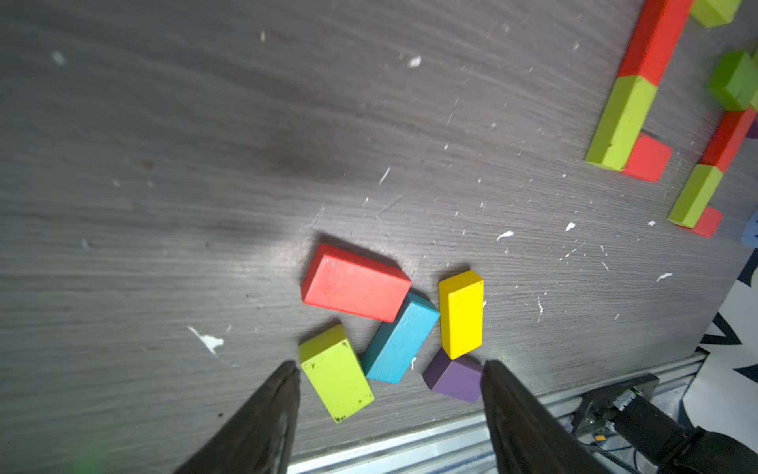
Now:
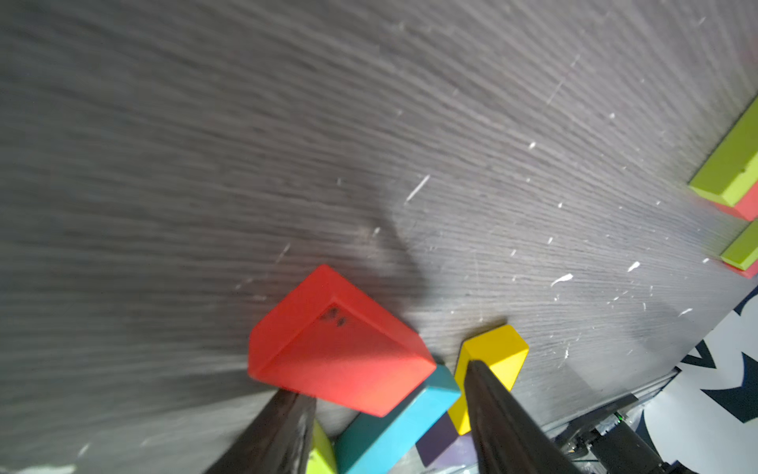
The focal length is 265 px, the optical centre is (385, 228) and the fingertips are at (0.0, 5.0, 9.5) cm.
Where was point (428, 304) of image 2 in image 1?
[405, 249]
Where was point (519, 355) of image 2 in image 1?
[476, 286]
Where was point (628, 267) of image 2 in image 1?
[565, 227]
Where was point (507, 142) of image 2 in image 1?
[430, 146]
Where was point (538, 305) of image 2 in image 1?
[492, 256]
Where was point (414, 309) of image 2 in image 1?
[396, 252]
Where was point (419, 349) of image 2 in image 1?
[401, 273]
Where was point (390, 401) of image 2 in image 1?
[386, 310]
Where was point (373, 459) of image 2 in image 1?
[386, 363]
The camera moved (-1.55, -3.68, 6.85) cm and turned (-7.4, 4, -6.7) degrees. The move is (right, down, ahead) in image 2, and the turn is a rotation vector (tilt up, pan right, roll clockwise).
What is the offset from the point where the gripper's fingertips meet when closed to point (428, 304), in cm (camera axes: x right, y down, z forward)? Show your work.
In image 1: (405, 249)
Lens distortion: small
With the camera's turn undone = (405, 249) rotated by (7.4, -4, 6.7) degrees = (386, 216)
Disparity in y = 216 − 304 = -88 px
Pixels from centre = 216 − 228 = -12 px
Depth = (focal length × move down − pixels from centre × move ahead) ÷ disparity = (265 × (-3.68) − (-12) × 6.85) ÷ (-88) = (-975.2 − (-82.2)) ÷ (-88) = -893 ÷ (-88) = 10.1 cm
Right of the camera ≈ 1.6 cm
Down from the camera ≈ 2.7 cm
Offset = (right, down, depth) − fingertips = (1.6, 2.7, 10.1) − (0.0, 5.0, 9.5) = (1.6, -2.3, 0.6) cm
Between the fingers? no
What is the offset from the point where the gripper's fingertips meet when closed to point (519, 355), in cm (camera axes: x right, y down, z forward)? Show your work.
In image 1: (476, 286)
Lens distortion: small
With the camera's turn undone = (476, 286) rotated by (7.4, -4, 6.7) degrees = (449, 259)
Disparity in y = 259 − 355 = -96 px
Pixels from centre = 259 − 228 = 31 px
Depth = (focal length × move down − pixels from centre × move ahead) ÷ disparity = (265 × (-3.68) − 31 × 6.85) ÷ (-96) = (-975.2 − 212.35) ÷ (-96) = -1187.55 ÷ (-96) = 12.4 cm
Right of the camera ≈ 6.3 cm
Down from the camera ≈ 5.6 cm
Offset = (right, down, depth) − fingertips = (6.3, 5.6, 12.4) − (0.0, 5.0, 9.5) = (6.3, 0.6, 2.9) cm
Between the fingers? no
